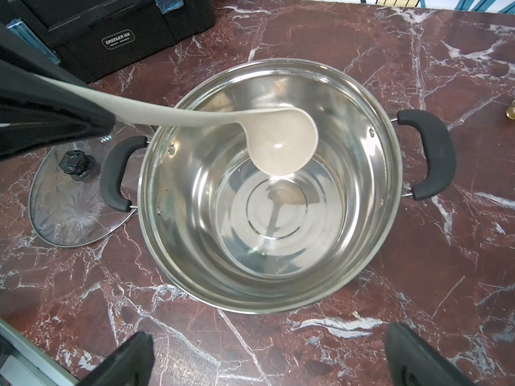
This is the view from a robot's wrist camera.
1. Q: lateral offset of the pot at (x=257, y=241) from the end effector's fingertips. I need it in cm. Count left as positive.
1.5
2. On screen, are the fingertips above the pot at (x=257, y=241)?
no
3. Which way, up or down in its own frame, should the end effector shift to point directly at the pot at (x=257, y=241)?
down
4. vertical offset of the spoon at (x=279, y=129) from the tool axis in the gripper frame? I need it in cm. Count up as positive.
2.4
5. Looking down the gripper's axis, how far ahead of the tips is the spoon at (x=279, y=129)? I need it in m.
0.229
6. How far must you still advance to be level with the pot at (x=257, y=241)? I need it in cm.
21.2
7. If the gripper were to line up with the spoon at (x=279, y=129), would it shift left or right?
right
